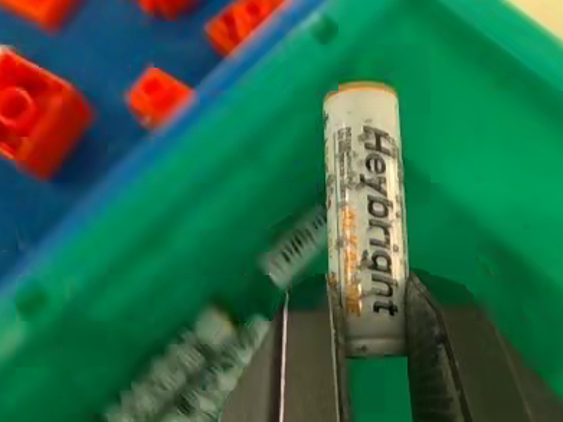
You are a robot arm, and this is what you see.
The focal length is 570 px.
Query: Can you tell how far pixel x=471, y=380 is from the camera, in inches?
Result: roughly 2.5 in
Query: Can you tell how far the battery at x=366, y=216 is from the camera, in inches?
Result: roughly 4.0 in
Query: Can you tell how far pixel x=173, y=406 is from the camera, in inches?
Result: roughly 6.4 in
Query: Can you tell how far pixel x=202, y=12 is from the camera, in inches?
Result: roughly 8.4 in
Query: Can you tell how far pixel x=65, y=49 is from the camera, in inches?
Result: roughly 8.5 in
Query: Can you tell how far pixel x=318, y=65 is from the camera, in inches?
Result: roughly 4.9 in
